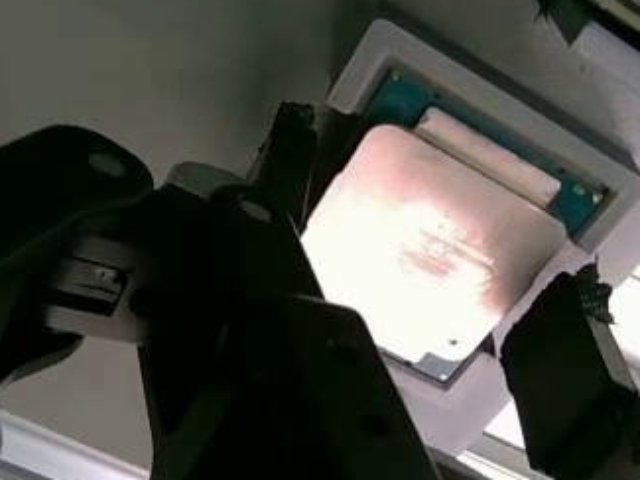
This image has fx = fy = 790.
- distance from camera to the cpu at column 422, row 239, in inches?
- 5.7 inches or so.
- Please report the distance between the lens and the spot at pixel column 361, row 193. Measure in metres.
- Approximately 0.142 metres.
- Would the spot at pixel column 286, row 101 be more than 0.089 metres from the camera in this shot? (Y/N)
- Y
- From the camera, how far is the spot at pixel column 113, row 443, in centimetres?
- 20.2 centimetres or so.
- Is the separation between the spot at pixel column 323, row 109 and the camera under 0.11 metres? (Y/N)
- N
